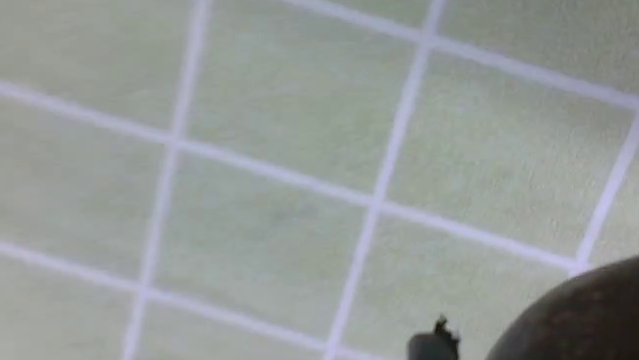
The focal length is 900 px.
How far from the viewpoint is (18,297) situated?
0.228 m

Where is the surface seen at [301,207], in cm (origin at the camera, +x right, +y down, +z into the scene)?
(-0.4, 0.6, 20.8)

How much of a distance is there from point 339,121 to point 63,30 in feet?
0.213

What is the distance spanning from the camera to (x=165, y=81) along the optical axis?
203mm

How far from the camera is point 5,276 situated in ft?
0.742

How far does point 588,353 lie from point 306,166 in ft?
0.391

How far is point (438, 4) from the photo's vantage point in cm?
18.8

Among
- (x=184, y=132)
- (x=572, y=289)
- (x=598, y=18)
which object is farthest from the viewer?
(x=184, y=132)

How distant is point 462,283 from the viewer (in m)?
0.208

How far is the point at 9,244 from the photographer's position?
223 millimetres

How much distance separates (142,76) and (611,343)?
13.9 cm

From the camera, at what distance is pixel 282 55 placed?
0.197 m

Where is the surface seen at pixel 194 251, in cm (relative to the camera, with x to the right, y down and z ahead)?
(-3.0, 1.7, 21.6)

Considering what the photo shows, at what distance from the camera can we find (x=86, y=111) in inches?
8.22

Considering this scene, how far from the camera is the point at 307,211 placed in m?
0.208

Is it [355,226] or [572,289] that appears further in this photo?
[355,226]

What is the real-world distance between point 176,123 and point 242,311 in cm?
4.9

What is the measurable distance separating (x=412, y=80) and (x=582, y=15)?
38 mm

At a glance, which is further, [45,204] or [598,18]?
[45,204]

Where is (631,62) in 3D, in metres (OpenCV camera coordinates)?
(0.065, -0.025, 0.186)

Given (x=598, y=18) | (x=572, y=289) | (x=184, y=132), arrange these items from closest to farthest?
(x=572, y=289), (x=598, y=18), (x=184, y=132)

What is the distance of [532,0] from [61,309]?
0.444 feet

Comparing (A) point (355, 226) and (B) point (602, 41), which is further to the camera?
(A) point (355, 226)
